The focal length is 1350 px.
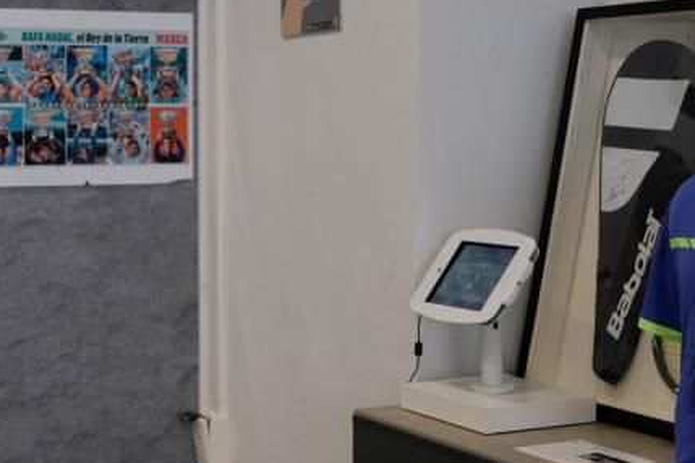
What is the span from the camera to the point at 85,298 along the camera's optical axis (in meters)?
3.53

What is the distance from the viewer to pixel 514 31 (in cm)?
295

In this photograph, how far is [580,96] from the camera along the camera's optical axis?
9.66ft

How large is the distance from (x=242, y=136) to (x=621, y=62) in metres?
1.09

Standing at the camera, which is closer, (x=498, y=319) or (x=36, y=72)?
(x=498, y=319)

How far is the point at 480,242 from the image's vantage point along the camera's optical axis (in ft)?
9.17

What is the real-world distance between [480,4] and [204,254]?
117cm

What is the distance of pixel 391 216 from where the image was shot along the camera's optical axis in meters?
2.98

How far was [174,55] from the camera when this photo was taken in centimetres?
361

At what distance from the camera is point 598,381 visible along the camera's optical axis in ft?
9.18

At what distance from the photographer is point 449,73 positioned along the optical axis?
9.46ft

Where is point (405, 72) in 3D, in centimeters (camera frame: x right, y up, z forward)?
(12, 34, 290)

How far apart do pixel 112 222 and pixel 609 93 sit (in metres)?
1.37

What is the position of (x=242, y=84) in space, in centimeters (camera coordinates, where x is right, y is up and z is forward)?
(-28, 39, 356)

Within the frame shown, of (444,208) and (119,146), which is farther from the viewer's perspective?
(119,146)

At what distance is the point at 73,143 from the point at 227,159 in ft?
1.40

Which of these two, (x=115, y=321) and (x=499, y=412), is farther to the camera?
(x=115, y=321)

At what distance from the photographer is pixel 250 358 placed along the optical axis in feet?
11.7

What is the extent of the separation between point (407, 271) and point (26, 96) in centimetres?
116

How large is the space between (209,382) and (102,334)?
1.13 feet

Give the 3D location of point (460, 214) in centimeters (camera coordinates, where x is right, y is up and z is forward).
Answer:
(24, 4, 293)
